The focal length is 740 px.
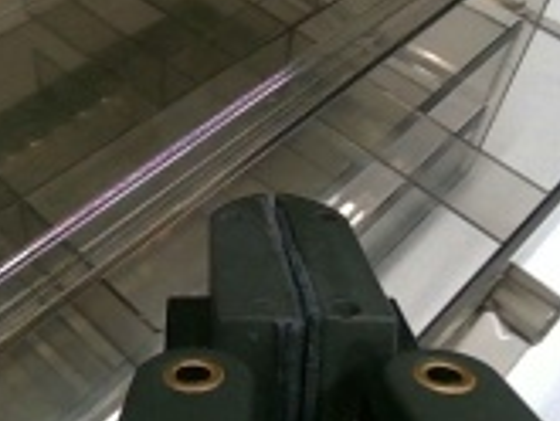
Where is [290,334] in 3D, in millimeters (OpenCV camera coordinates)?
(1, 14, 81)

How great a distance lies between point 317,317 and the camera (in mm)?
82

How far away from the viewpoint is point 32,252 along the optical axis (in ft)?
0.33

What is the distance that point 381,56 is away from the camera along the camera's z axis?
0.14 meters

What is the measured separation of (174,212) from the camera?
0.10 meters

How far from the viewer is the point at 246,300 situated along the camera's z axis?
0.09 meters

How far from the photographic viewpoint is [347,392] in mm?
82

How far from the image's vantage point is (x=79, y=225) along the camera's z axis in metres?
0.10

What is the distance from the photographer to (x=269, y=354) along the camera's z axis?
8.2cm

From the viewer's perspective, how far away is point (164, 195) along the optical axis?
10.3 centimetres
